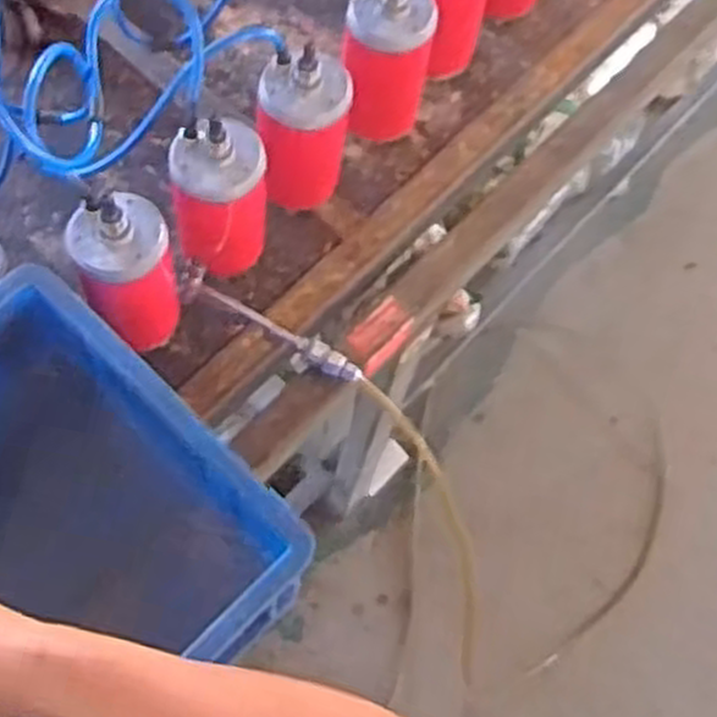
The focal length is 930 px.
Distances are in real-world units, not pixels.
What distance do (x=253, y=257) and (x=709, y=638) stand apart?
3.452 feet

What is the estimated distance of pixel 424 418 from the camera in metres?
1.63

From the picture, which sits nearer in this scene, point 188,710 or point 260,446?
point 188,710

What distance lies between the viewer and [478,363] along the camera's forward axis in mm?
1699

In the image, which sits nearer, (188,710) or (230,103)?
(188,710)

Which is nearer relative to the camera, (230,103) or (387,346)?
(387,346)

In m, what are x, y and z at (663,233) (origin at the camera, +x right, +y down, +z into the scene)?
(0.542, -0.229, 1.762)

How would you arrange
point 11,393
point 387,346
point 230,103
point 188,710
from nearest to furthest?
point 188,710 → point 11,393 → point 387,346 → point 230,103

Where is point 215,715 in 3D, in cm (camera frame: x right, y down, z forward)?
(-7.1, 17.4, 45.8)

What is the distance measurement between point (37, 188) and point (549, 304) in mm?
1072

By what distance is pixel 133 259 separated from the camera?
0.67m

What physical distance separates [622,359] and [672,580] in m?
0.36

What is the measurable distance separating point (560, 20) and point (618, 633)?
94.8 cm

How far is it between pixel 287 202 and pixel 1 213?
0.27 metres

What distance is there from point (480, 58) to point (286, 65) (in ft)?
0.91

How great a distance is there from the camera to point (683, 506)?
5.203ft

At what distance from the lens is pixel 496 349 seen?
1719 mm

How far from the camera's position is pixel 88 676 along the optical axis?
46.5 cm

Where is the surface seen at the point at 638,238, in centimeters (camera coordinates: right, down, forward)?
(49.6, -22.0, 175.7)

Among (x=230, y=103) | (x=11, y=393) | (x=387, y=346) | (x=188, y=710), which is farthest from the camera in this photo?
(x=230, y=103)

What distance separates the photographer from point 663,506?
5.197 feet

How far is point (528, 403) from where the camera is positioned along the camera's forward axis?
1.65 m

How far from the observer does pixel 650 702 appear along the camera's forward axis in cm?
145.8
